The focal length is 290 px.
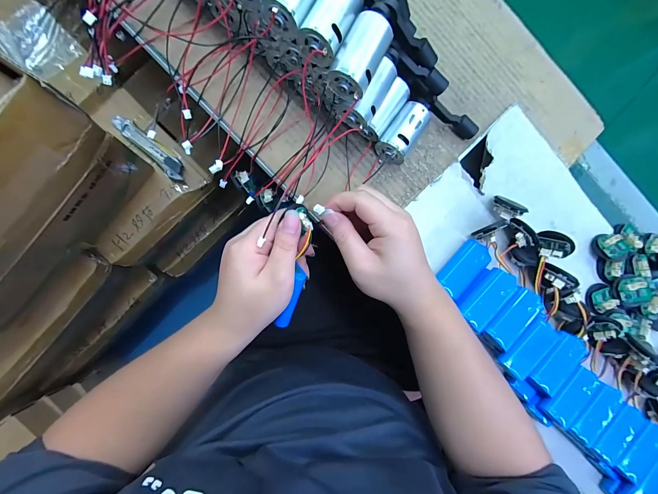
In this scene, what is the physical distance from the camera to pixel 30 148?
31.3cm

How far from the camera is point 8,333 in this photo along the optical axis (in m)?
0.483

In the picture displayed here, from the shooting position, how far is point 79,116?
34.0cm

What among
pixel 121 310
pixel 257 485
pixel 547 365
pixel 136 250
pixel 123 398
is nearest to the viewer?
pixel 257 485

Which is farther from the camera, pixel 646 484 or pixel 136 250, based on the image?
pixel 136 250

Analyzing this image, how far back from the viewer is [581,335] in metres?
0.326

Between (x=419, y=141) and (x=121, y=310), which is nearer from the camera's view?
(x=419, y=141)

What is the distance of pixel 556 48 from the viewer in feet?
2.086

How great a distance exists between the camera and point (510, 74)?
1.191ft

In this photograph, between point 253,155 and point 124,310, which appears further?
point 124,310

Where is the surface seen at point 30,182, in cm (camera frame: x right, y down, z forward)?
(-33.2, -7.2, 32.7)

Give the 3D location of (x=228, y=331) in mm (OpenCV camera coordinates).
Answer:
(-87, 73, 254)

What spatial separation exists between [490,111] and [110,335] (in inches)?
34.99

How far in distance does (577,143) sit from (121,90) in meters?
0.724

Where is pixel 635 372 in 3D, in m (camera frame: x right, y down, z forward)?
(0.358, 0.147, 0.345)

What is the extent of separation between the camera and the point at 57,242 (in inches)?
16.39

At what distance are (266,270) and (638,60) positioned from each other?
795mm

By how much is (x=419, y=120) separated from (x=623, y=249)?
0.994 ft

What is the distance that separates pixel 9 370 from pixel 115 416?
1.351ft

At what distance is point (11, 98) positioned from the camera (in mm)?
280

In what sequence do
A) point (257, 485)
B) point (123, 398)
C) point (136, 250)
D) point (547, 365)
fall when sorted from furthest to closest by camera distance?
1. point (136, 250)
2. point (547, 365)
3. point (123, 398)
4. point (257, 485)

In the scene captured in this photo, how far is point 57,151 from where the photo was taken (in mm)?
336

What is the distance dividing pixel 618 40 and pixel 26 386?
1.360 metres
